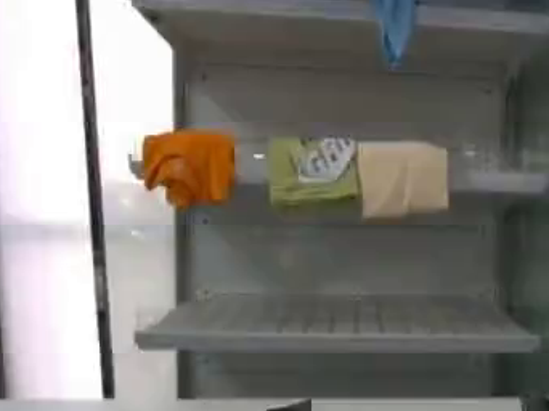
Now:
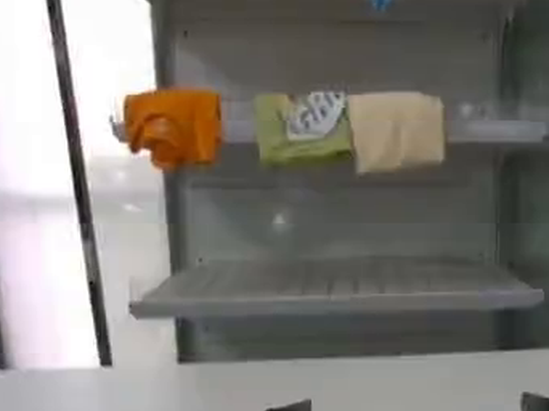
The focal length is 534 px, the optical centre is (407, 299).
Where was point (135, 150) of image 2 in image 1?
[151, 187]
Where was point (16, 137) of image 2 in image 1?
[35, 168]
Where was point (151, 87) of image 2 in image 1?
[169, 128]
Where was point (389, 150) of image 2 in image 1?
[395, 196]
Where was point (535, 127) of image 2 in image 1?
[536, 179]
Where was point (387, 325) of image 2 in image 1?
[386, 364]
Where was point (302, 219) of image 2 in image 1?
[309, 257]
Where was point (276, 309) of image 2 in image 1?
[279, 345]
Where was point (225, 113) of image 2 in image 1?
[239, 155]
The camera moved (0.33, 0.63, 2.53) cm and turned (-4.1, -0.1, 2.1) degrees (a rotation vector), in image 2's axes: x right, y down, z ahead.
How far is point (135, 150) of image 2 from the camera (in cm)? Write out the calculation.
Same point in image 1: (151, 187)
Lens distortion: small
With the camera's turn undone = (151, 187) rotated by (4.1, 0.1, -2.1) degrees = (143, 156)
Parallax in x = 143 - 135 = 8 px, too small to triangulate
Estimated depth ≈ 106.4 cm
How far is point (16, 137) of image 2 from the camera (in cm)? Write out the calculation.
Same point in image 1: (35, 168)
Lens distortion: too large to triangulate
Estimated depth ≈ 160.2 cm
